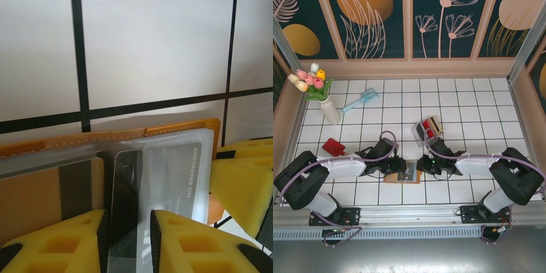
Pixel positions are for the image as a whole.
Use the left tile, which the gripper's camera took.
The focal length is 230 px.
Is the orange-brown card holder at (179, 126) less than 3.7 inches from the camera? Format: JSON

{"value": false}

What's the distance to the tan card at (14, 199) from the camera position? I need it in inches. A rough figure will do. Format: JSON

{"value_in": 3}

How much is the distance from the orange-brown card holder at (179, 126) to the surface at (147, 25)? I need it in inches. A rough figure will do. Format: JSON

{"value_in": 2}

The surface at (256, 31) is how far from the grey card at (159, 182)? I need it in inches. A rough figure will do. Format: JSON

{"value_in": 5}

